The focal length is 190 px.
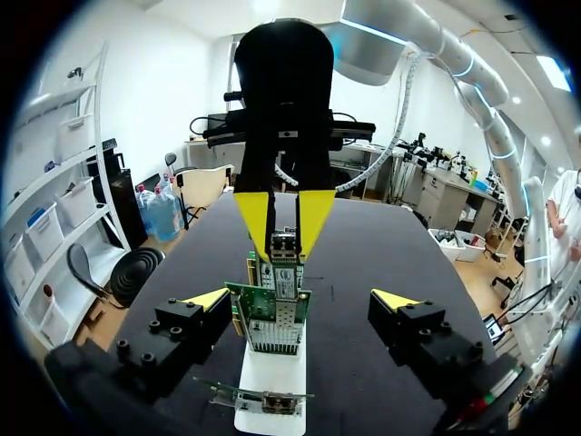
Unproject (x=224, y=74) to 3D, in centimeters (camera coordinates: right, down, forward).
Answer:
(-124.9, -246.5, 231.1)

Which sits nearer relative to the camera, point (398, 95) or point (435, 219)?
point (435, 219)

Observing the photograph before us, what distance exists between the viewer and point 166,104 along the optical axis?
64.61 inches

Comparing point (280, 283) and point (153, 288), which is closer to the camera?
point (280, 283)

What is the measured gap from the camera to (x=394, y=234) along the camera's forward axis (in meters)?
0.487

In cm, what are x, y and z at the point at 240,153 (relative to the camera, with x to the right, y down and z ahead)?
(-96.1, -110.7, 286.3)

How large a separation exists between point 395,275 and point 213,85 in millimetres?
3588

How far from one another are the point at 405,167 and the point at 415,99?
1214 mm

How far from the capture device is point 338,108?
2.439m

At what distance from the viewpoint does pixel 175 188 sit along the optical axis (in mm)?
1190

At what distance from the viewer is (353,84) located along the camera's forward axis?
221.4 centimetres

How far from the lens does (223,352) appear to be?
19.7 centimetres

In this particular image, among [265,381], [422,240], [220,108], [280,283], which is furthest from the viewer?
[220,108]

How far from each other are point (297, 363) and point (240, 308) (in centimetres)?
12.6

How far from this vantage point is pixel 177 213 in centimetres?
154.2

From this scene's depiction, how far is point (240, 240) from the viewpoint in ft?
1.357

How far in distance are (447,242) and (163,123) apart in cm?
348.9

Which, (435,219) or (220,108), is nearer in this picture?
(435,219)

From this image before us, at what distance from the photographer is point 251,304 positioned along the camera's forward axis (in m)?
0.142

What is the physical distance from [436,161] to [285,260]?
2.249 metres

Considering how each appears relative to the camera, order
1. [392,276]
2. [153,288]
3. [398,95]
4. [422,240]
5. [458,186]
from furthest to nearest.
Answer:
[398,95]
[458,186]
[422,240]
[392,276]
[153,288]

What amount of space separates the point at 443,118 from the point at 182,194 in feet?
11.637

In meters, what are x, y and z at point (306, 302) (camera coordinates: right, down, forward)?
(0.005, 0.061, 0.138)
